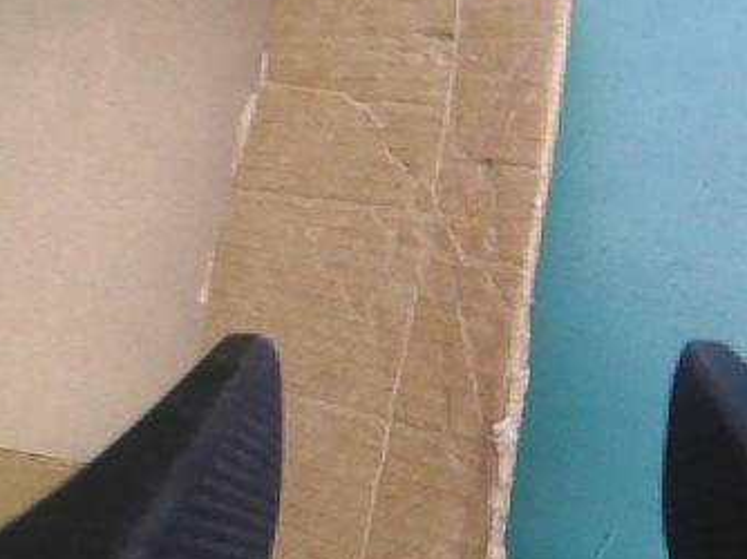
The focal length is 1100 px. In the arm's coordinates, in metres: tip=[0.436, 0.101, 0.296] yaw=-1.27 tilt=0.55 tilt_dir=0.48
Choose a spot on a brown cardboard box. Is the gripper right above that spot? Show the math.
Brown cardboard box: at (153, 54)
Where the gripper would land: (518, 376)
Offset right in the image ≈ -0.125 m
Offset up in the image ≈ 0.094 m
Image right, in the arm's axes = (cos(yaw), sin(yaw)) = (cos(-1.27), sin(-1.27)) = (0.296, -0.955)
Image up, in the arm's axes = (-sin(yaw), cos(yaw)) = (0.955, 0.296)
Move = offset right × image right + offset up × image up = -0.125 × (0.296, -0.955) + 0.094 × (0.955, 0.296) = (0.053, 0.147) m
New position = tip + move = (0.436, 0.101) + (0.053, 0.147) = (0.489, 0.248) m
Distance to move = √(0.053² + 0.147²) = 0.156 m
Lined up (within 0.02 m)? 0.156 ≥ 0.02, so no
